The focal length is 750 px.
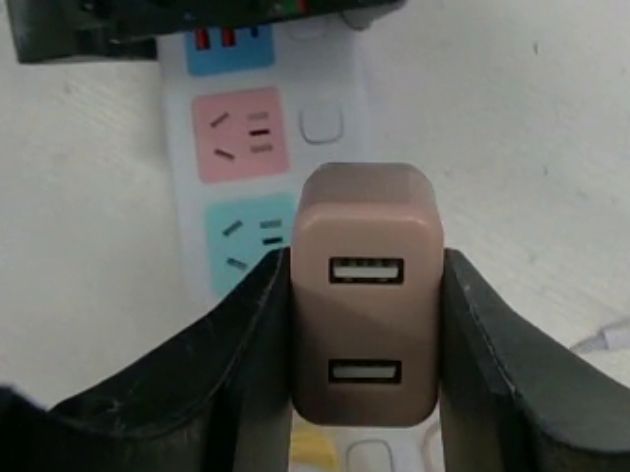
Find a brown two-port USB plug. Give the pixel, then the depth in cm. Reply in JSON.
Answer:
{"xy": [364, 320], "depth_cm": 12.2}

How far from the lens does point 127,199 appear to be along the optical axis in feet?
1.029

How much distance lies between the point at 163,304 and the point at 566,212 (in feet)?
0.557

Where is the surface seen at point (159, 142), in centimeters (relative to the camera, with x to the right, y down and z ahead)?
(-6.5, -4.0, 31.5)

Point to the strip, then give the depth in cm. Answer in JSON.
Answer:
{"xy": [249, 134], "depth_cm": 28.2}

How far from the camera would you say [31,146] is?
12.53 inches

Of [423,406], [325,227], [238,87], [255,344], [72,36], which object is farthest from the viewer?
[238,87]

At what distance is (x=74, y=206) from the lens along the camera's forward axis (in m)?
0.315

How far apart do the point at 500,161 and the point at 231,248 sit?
0.117m

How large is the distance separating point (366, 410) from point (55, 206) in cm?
22.5

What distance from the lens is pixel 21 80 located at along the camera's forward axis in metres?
0.321

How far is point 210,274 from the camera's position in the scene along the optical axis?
0.279 meters

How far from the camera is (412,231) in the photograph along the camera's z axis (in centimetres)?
12.4

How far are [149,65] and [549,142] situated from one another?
0.567 feet

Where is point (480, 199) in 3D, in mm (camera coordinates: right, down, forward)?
(69, -16, 305)

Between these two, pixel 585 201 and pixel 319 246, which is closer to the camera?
pixel 319 246

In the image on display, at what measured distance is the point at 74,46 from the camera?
9.31 inches

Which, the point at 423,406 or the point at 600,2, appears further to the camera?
the point at 600,2

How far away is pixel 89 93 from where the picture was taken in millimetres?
319
